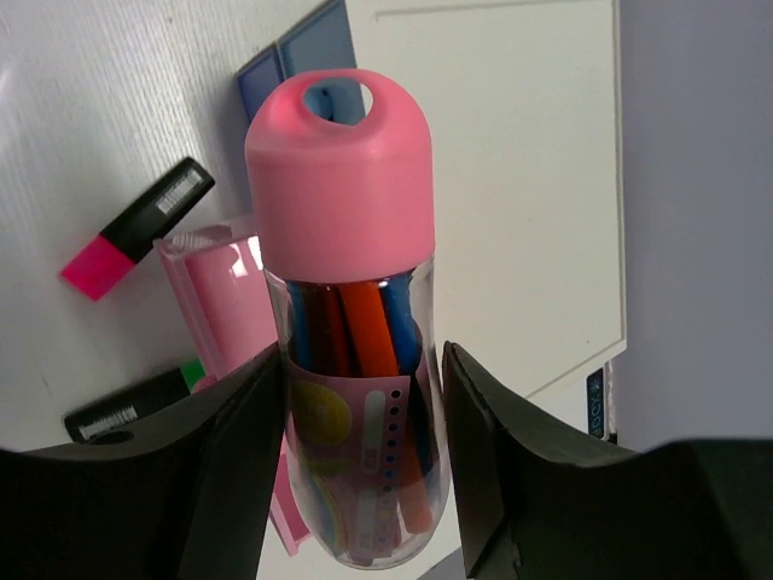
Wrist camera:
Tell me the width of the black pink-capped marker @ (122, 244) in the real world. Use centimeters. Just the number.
2.4
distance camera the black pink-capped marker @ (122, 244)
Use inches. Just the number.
11.1
